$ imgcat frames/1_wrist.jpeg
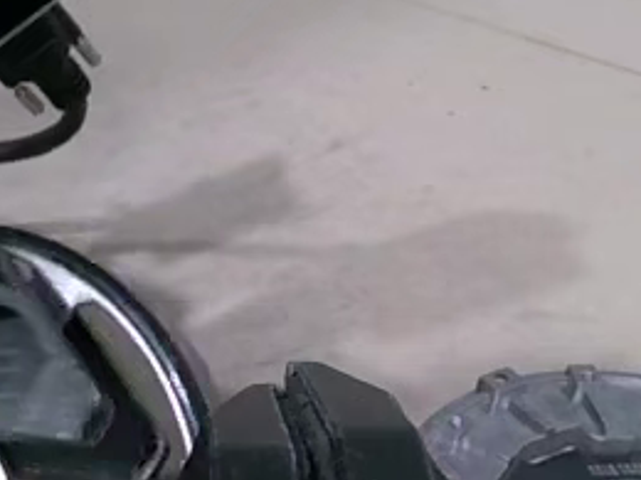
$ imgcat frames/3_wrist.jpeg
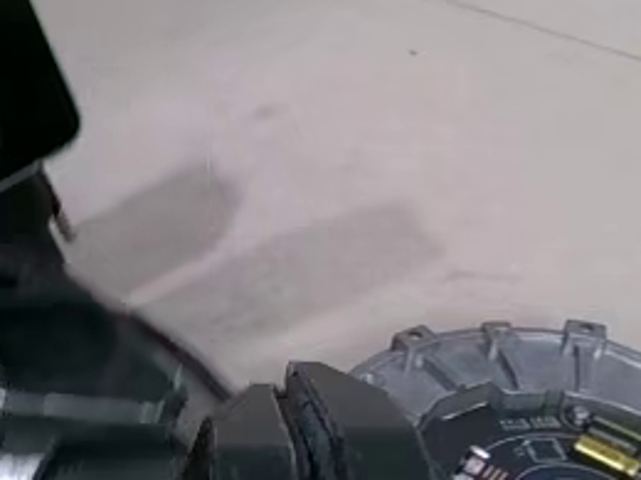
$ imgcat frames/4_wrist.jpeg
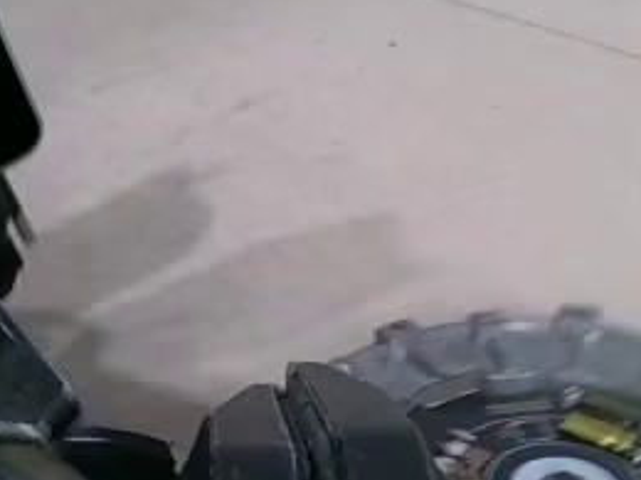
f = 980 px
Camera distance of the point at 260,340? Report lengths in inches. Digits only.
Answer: 8.6
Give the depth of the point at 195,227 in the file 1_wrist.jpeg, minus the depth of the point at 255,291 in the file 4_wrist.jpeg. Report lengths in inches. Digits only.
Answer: 1.9
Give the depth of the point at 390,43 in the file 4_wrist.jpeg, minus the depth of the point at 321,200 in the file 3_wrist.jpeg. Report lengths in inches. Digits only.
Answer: 2.5
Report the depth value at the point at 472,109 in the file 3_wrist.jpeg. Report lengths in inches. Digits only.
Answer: 11.5
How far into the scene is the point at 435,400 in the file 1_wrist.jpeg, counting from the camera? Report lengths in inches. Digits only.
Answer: 8.3
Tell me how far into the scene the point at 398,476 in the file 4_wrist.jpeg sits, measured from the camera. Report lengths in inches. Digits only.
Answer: 2.9
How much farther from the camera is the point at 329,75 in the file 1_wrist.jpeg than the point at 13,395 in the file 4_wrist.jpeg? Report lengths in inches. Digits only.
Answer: 10.2
